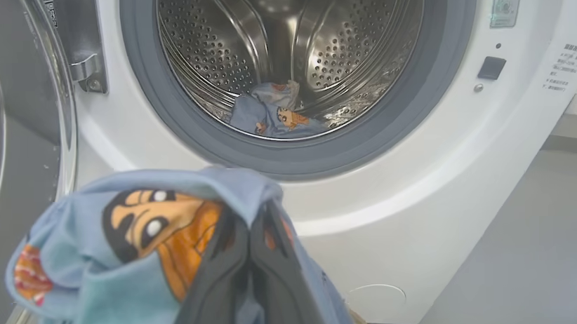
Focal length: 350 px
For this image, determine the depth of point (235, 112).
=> Roughly 52.6 centimeters.
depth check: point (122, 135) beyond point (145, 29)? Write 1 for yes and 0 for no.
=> 1
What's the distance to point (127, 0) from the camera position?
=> About 27.7 centimeters from the camera.
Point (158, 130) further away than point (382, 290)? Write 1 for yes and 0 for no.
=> 0
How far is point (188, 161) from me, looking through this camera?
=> About 38.3 centimeters from the camera.
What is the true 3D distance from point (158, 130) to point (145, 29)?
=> I get 10.8 centimeters.
